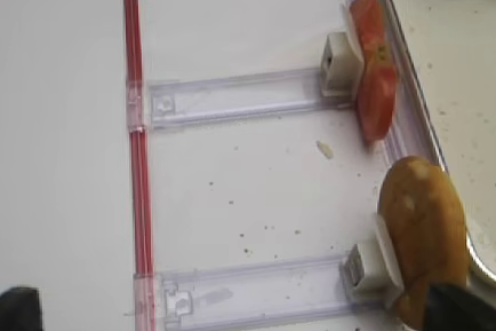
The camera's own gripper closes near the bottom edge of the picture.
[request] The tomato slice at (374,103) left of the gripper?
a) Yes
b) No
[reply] b) No
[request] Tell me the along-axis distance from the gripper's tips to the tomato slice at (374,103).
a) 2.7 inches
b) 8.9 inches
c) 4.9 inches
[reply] b) 8.9 inches
